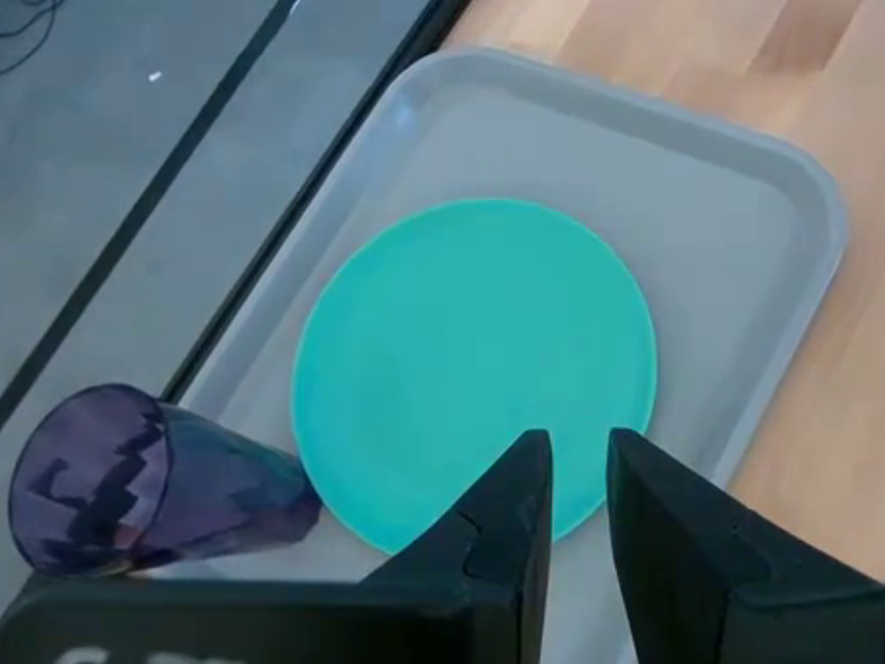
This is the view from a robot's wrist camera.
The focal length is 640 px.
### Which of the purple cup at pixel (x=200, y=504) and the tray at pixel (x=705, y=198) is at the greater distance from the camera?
The tray is further away.

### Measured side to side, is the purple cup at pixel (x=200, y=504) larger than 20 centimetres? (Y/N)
N

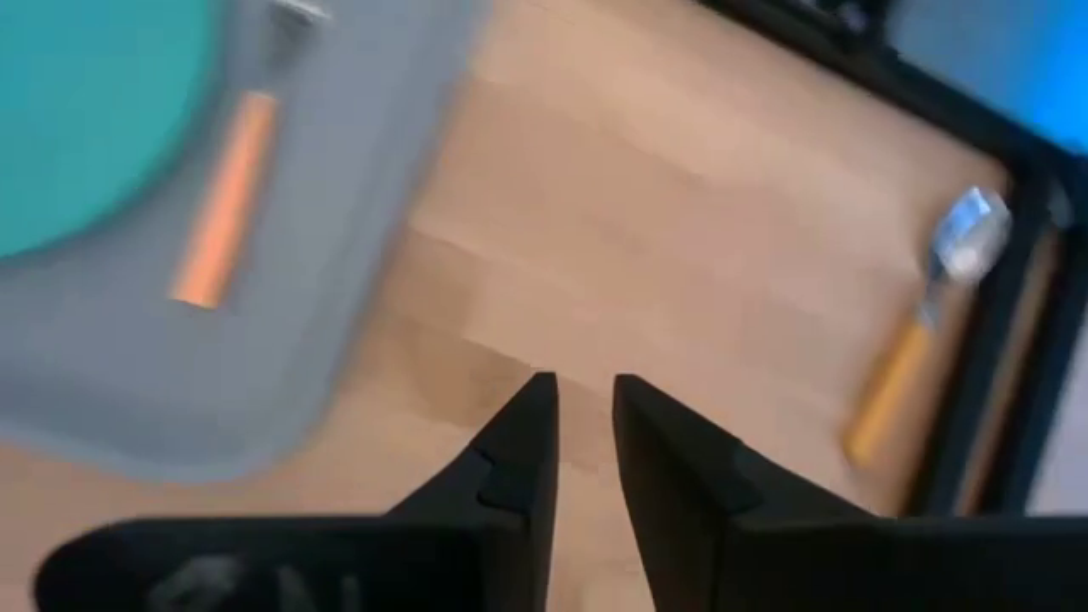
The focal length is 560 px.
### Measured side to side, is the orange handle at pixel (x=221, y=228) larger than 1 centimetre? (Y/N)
Y

